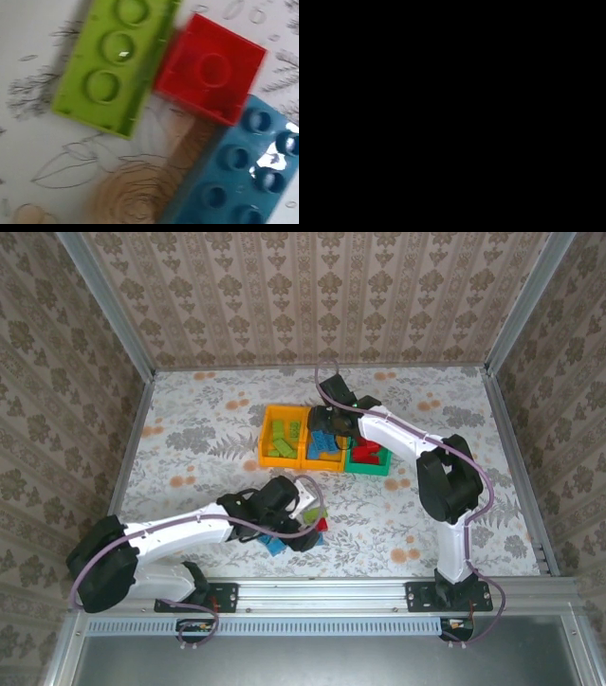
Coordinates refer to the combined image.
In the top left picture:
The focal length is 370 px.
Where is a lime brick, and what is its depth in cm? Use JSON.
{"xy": [118, 47], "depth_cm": 14.3}
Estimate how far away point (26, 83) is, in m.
0.146
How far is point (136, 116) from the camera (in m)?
0.139
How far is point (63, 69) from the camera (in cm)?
14.8
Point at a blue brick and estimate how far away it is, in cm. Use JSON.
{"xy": [238, 186], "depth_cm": 13.5}
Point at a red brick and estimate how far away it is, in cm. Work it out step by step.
Pixel: (210, 69)
Edge pixels: (169, 49), (249, 91)
Size in the image = sqrt((249 - 169)^2 + (91 - 49)^2) = 90 px
Physical size ≈ 3.3 cm
Depth = focal length * physical size / size in the image = 370 * 3.3 / 90 = 13.6 cm
